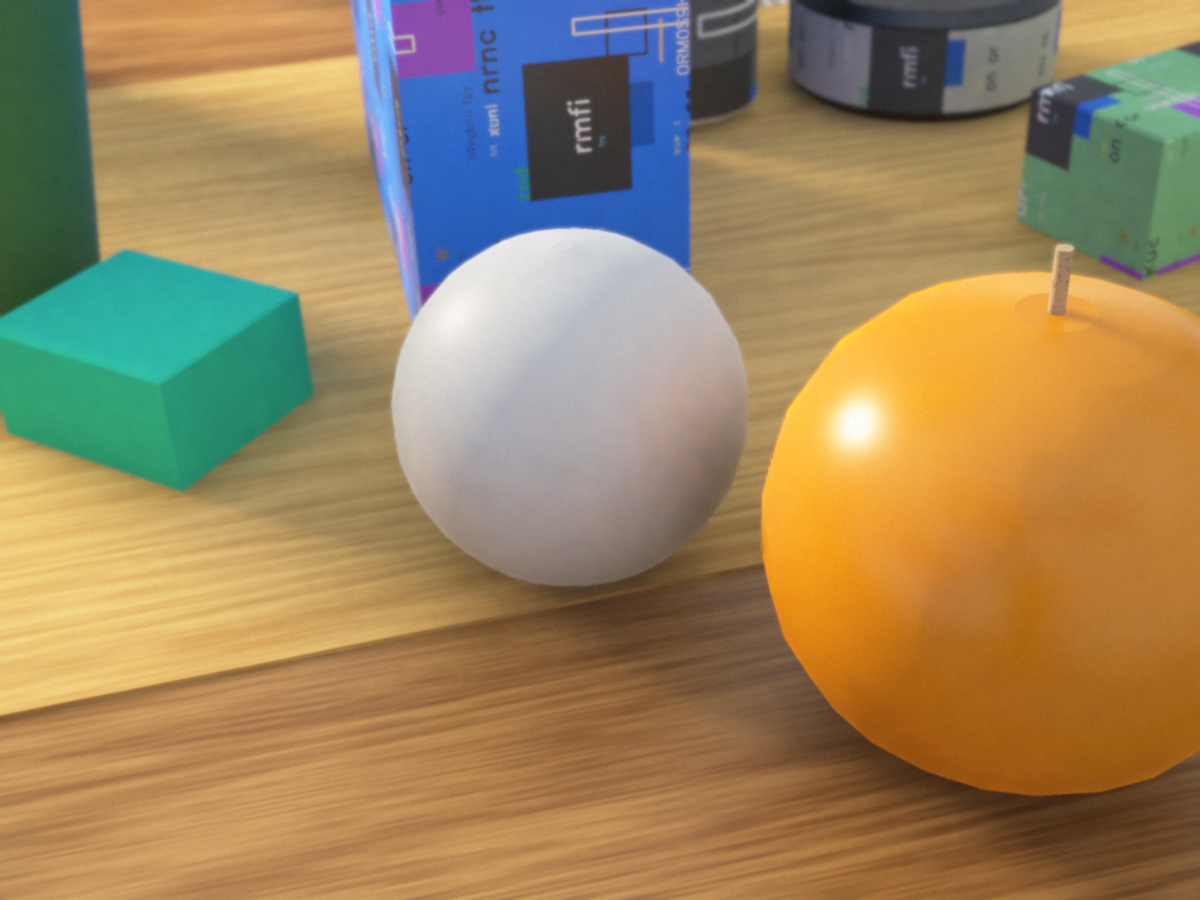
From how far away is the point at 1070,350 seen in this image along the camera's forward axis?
0.23m

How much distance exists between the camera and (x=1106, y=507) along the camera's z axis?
216mm

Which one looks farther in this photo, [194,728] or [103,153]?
[103,153]

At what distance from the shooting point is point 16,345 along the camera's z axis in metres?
0.34

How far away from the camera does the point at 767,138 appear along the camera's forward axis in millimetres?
493

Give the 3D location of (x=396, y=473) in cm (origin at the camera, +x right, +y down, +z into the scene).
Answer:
(-4.3, 0.5, 34.5)

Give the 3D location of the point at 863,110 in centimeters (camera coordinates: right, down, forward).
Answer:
(8.1, -10.4, 49.9)

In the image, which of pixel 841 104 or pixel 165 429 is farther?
pixel 841 104

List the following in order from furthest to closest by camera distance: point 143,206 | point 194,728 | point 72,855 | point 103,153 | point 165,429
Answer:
point 103,153
point 143,206
point 165,429
point 194,728
point 72,855

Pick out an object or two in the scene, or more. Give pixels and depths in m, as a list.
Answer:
- block (153, 366): 0.332 m

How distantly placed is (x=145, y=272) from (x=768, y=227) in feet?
0.54

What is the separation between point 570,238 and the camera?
28.7 cm

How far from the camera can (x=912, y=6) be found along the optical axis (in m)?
0.48

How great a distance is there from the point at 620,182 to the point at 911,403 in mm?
134

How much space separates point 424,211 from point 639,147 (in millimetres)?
47

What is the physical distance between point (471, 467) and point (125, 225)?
22.2cm

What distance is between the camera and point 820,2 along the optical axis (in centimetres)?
49.7

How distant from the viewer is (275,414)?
0.36m
